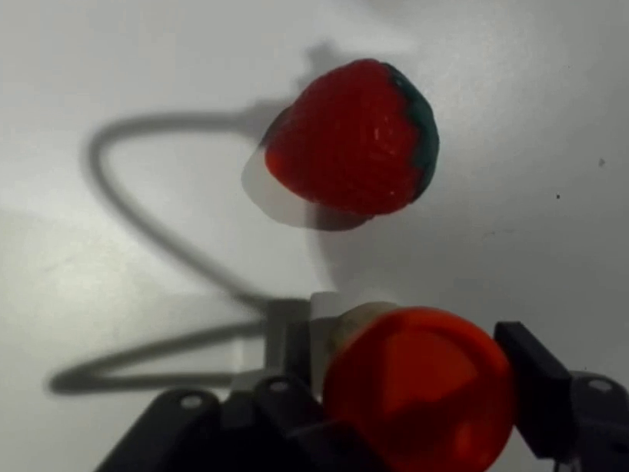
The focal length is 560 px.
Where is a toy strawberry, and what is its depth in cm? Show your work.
Position in the image: (356, 143)
Endpoints: (302, 92), (416, 198)
Size in pixels = √((416 - 302)² + (198 - 92)²) = 156 px
True size ≈ 4.4 cm
Distance from the camera = focal length × true size / size in pixels = 560 × 4.4 / 156 = 15.8 cm
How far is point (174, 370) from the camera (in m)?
0.195
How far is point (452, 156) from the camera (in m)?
0.193
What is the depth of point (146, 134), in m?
0.184
